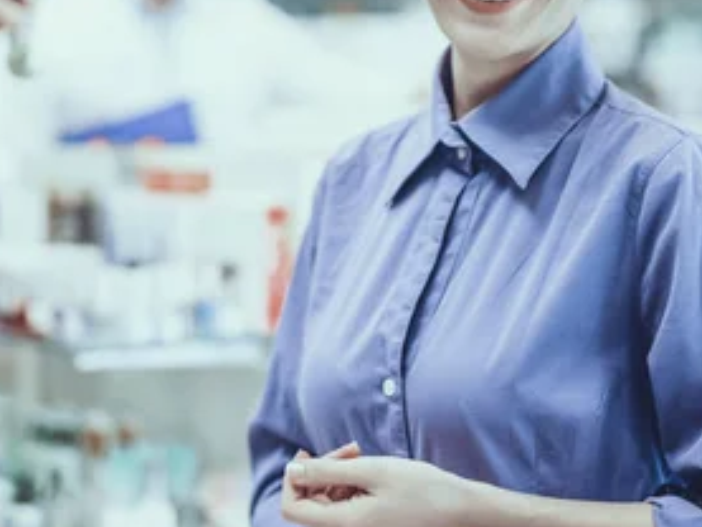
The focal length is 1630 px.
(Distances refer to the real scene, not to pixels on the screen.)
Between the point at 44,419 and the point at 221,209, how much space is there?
1.72 feet

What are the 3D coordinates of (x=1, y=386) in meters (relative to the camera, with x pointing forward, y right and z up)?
(3.33, -0.72, -0.25)

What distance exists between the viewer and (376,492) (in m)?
1.33

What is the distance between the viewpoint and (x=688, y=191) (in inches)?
53.2

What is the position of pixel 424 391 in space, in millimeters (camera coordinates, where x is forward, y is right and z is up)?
(1441, 64, -112)

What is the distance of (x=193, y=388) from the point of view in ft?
10.6

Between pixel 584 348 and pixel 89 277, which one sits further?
pixel 89 277

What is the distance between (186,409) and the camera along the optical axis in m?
3.25

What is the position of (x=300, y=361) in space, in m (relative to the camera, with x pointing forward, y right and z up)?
(1.68, -0.05, -0.10)

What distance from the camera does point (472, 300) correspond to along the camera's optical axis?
1.45 meters

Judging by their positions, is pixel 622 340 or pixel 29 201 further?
pixel 29 201

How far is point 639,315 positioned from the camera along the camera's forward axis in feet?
4.55

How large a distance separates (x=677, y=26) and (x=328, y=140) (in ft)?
17.4

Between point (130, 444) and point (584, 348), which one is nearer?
point (584, 348)

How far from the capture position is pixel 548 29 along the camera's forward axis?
1470mm

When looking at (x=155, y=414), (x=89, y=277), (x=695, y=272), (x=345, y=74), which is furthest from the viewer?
(x=345, y=74)

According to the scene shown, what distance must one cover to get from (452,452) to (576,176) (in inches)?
10.4

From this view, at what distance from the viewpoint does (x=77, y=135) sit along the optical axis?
3.50 metres

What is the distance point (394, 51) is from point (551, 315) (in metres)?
3.53

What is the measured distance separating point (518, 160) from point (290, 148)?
1.64 m

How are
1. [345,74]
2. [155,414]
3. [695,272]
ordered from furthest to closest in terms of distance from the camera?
[345,74]
[155,414]
[695,272]

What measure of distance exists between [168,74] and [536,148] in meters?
3.10

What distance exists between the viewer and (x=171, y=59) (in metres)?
4.48
